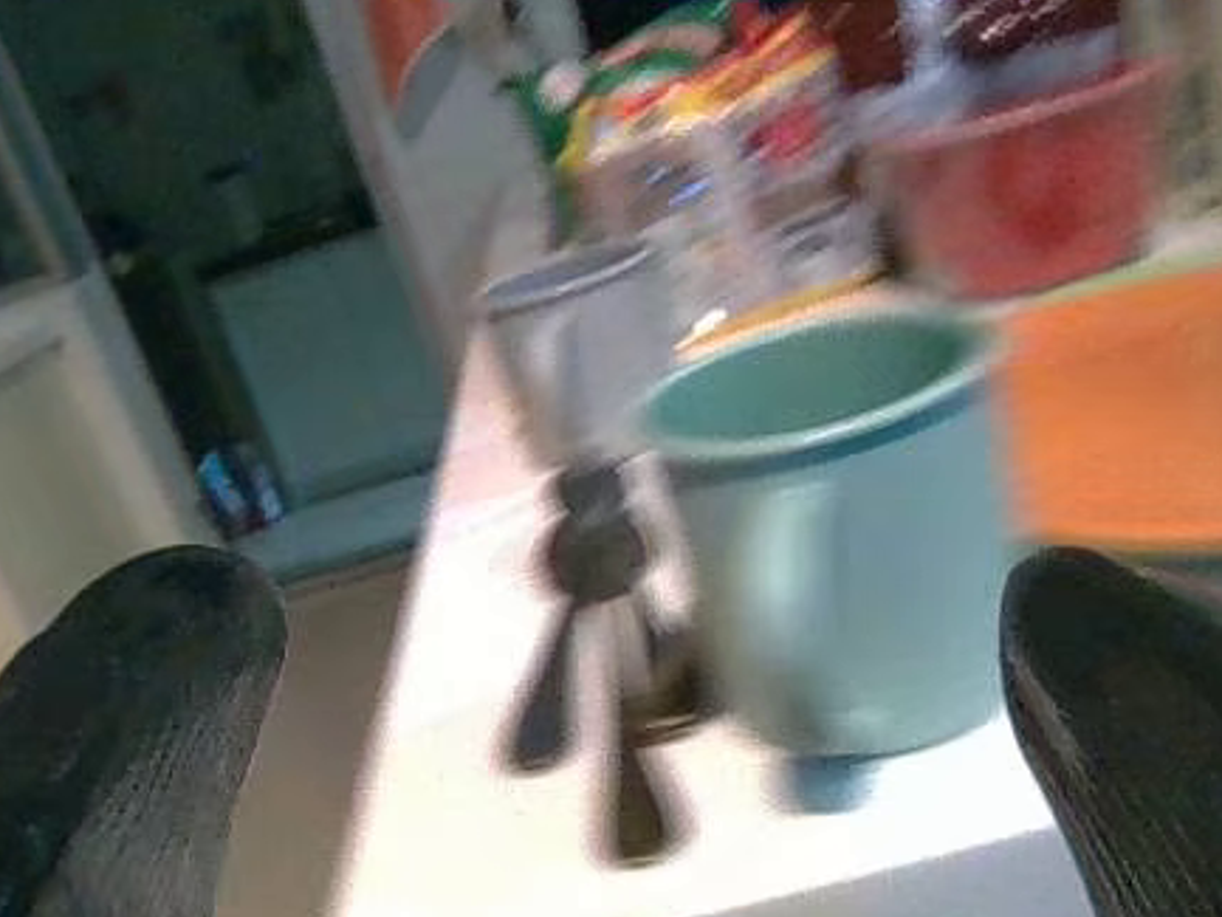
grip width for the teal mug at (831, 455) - 7 centimetres
